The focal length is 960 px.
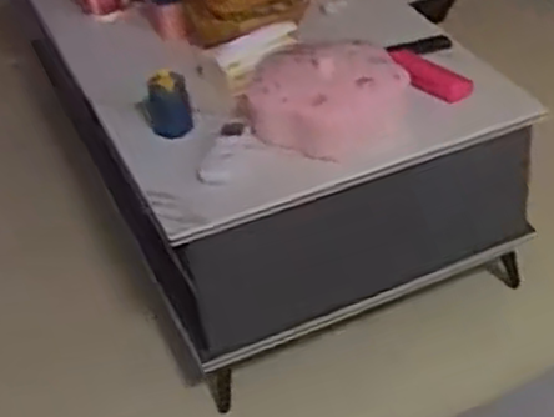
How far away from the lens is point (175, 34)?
1.74 meters

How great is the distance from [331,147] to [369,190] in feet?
0.28

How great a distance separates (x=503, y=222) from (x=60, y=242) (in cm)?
90.7

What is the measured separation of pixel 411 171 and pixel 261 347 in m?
0.35

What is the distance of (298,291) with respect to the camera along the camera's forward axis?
4.591ft

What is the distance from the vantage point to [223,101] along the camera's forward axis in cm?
155.4

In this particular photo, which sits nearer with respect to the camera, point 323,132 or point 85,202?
point 323,132

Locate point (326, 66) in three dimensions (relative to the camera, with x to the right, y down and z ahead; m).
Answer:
(0.071, -0.204, 1.388)

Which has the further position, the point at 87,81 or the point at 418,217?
the point at 87,81

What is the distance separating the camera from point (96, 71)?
176.9cm

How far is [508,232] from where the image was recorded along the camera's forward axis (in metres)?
1.50

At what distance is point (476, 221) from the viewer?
145.7 cm

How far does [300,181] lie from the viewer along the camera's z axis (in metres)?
1.32

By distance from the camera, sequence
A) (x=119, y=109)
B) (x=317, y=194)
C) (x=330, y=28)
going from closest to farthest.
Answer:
1. (x=317, y=194)
2. (x=119, y=109)
3. (x=330, y=28)

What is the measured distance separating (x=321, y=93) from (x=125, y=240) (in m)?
0.55

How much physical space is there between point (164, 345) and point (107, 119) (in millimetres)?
408

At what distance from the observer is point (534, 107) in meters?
1.47

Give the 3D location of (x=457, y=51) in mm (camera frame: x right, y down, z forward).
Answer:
(319, -278, 1682)

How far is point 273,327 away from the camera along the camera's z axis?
1422 millimetres

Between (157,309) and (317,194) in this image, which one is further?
(157,309)

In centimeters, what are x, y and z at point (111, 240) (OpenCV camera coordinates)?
(-30.3, 5.9, 180.8)

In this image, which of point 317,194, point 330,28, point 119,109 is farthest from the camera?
point 330,28

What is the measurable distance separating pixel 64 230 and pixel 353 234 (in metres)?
0.78
